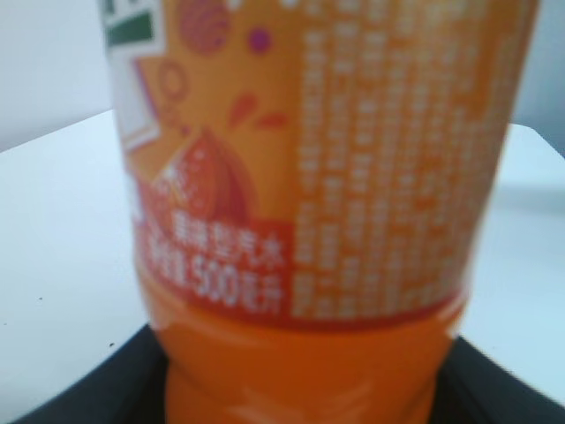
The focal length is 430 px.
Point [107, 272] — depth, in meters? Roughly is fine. The camera is 0.19 meters from point [107, 272].
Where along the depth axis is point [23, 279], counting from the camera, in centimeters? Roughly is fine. 19 centimeters from the camera.
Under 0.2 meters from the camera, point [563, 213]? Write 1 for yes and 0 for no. 0
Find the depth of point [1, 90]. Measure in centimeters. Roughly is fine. I'd say 41 centimeters.
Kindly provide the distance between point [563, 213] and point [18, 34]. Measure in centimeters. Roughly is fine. The distance is about 45 centimeters.
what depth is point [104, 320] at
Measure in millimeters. I'd estimate 167 millimeters.
